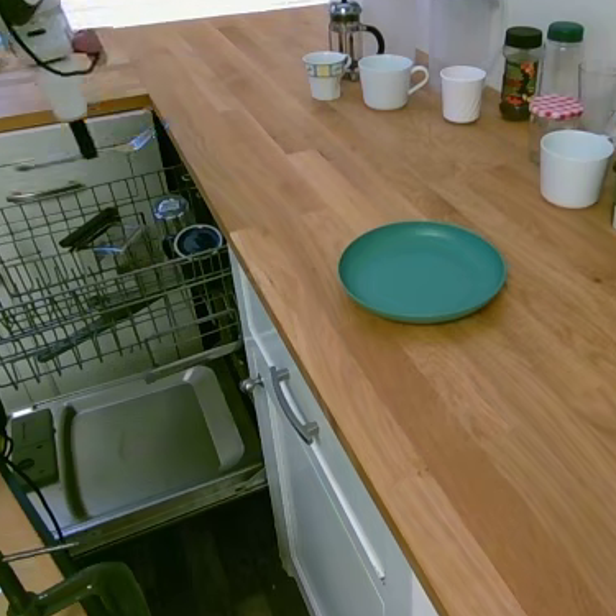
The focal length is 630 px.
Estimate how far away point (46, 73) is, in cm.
80.2
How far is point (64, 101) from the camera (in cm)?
82.2
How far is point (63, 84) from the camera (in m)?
0.813
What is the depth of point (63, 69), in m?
0.809
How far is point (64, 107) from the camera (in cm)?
82.5
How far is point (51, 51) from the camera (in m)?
0.795
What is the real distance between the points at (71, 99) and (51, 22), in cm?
10.1
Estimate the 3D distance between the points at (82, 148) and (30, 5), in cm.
26.0
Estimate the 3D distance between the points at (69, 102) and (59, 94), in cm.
1.5
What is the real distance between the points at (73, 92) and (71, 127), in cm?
11.5
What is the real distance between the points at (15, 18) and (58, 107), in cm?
12.5
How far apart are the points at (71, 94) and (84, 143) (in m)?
0.141
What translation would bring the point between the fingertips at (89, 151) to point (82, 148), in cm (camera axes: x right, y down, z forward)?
-0.1, -0.2, -1.8
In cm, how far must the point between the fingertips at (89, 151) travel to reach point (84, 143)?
2.4
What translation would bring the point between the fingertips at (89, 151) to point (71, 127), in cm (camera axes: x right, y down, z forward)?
-0.2, -2.9, -4.9
